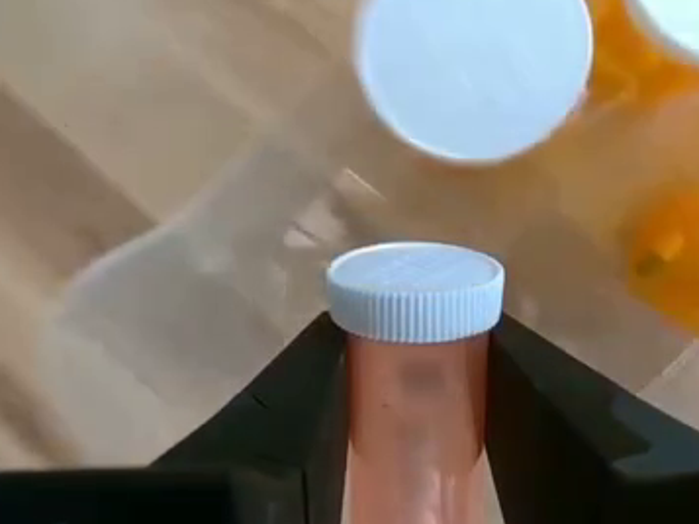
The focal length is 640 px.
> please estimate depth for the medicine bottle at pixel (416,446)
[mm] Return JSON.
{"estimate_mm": 93}
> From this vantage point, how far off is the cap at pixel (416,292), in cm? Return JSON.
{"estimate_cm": 8.8}
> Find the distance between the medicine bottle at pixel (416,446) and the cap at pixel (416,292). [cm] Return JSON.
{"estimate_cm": 2.3}
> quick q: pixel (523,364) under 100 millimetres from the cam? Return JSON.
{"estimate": true}
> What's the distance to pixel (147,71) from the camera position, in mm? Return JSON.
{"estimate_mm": 192}
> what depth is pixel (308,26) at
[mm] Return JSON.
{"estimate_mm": 185}
